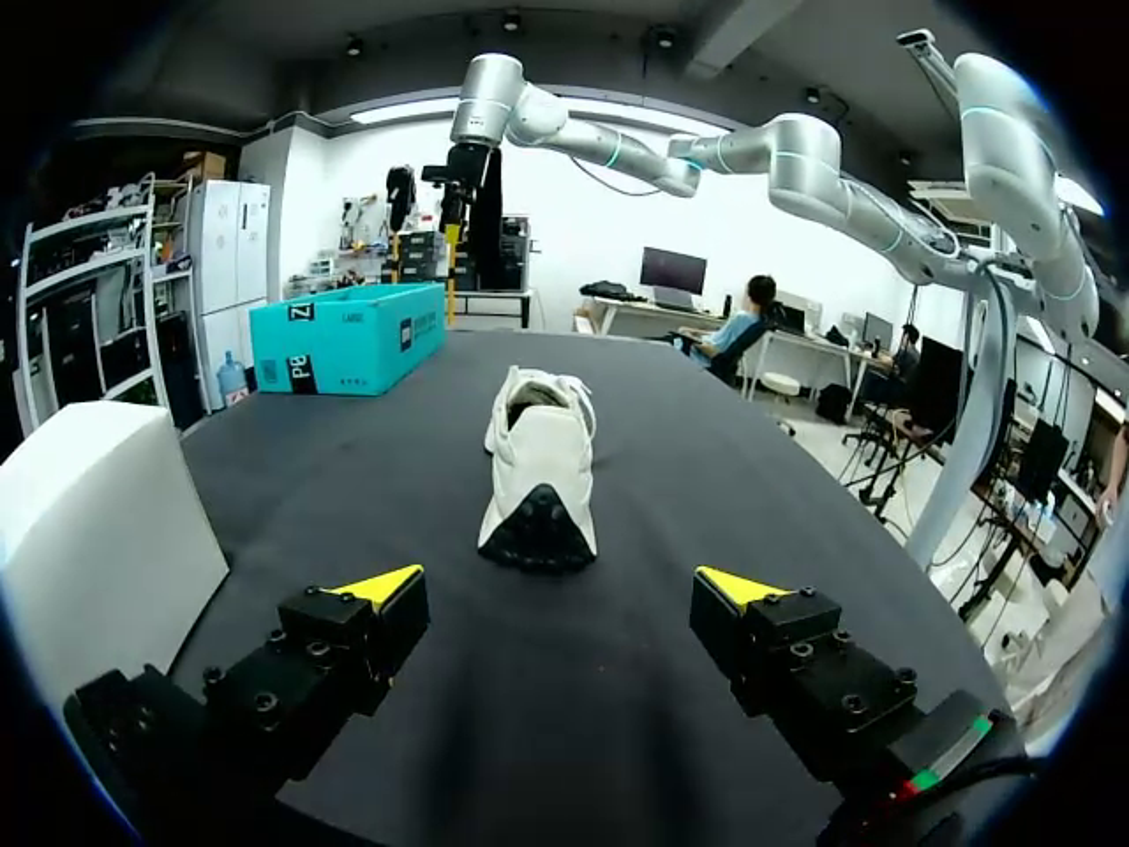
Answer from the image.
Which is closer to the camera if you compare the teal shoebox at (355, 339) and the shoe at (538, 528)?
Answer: The shoe
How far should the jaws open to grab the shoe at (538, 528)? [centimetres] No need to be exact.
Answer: 7 cm
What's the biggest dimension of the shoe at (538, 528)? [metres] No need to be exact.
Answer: 0.15 m
